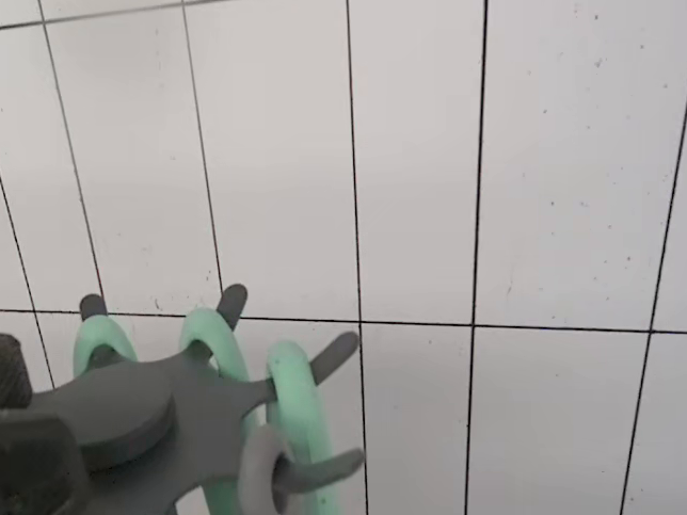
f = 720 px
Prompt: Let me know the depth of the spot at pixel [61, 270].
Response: 0.421 m

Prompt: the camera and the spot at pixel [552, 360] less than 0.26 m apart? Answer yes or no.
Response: no

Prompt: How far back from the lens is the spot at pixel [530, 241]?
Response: 0.370 m

